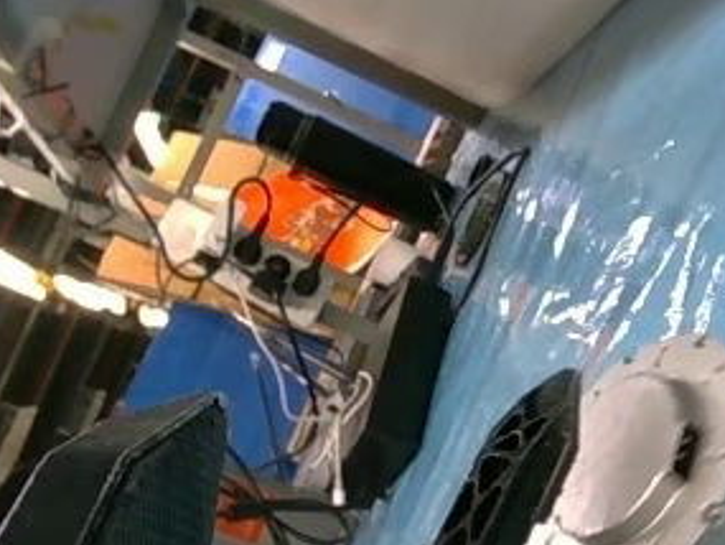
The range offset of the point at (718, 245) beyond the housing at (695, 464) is fourteen centimetres.
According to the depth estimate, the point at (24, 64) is seventy centimetres from the camera.
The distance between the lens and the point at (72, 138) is ninety centimetres.
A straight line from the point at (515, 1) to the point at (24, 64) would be forty-seven centimetres long.
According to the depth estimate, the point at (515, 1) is ninety-six centimetres from the camera.
